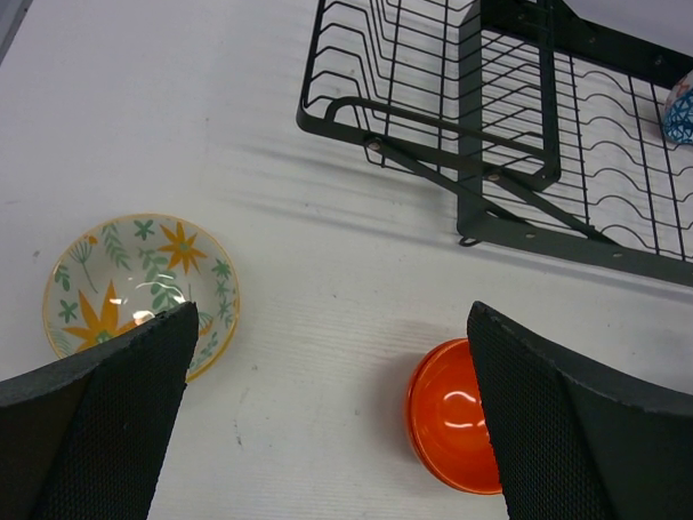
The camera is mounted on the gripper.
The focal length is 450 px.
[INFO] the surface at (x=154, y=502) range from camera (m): 0.318
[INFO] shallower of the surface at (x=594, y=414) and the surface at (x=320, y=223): surface at (x=594, y=414)
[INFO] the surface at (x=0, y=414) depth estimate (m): 0.068
